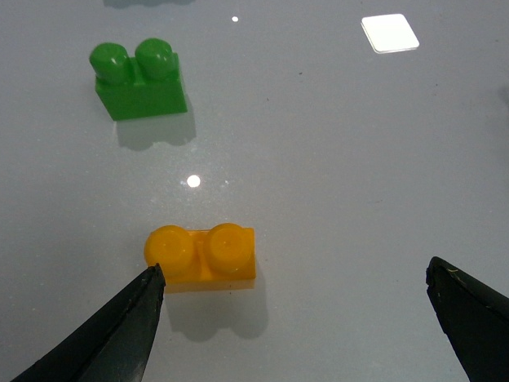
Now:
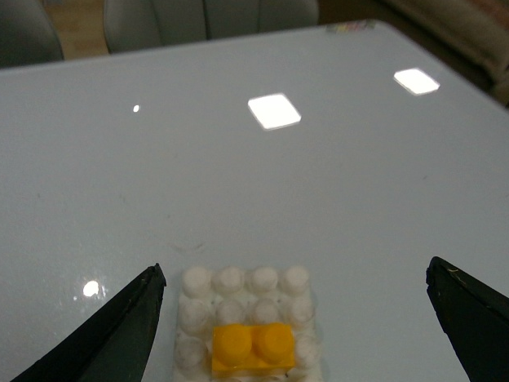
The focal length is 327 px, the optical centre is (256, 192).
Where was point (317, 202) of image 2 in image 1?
out of view
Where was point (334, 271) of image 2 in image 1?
out of view
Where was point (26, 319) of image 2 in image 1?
[396, 109]
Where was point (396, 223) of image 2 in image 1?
out of view
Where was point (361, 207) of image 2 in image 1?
out of view
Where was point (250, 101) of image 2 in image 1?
out of view
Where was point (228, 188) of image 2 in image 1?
out of view
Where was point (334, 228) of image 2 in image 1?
out of view
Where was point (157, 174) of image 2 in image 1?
[471, 6]
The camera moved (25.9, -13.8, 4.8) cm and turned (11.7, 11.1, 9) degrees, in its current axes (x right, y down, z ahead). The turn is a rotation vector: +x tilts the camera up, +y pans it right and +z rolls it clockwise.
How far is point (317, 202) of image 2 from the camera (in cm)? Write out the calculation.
Match in image 1: out of view, so can't triangulate
Depth ≈ 39.6 cm
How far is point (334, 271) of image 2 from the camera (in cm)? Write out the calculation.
Match in image 1: out of view, so can't triangulate
Depth ≈ 34.0 cm
